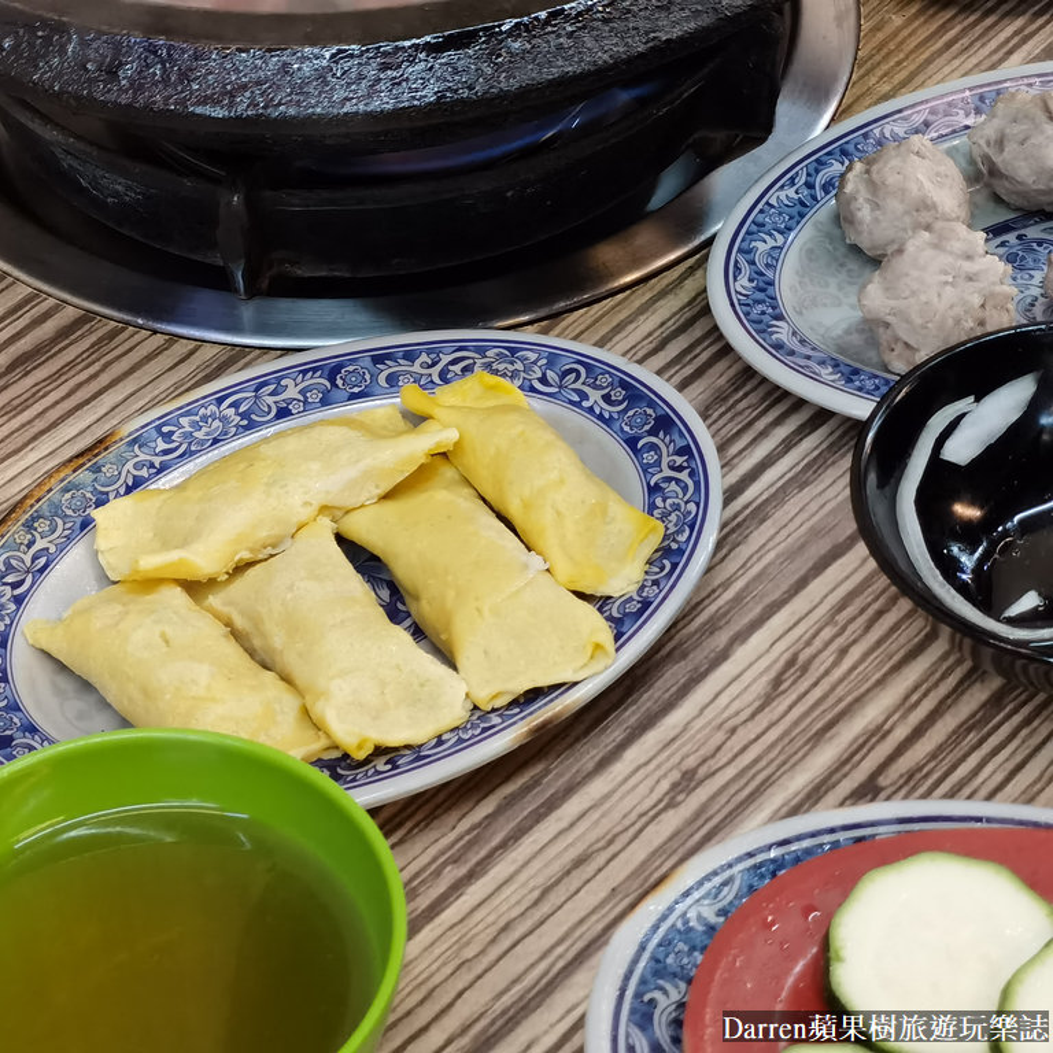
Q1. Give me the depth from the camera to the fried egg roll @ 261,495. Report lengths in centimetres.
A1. 63.4

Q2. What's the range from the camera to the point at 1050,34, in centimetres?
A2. 78.6

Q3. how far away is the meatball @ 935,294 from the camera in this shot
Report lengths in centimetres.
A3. 64.6

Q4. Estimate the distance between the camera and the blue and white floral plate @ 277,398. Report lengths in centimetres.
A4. 69.1

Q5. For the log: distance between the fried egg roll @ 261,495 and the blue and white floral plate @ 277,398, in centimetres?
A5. 6.4

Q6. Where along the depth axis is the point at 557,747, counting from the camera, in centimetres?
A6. 60.5

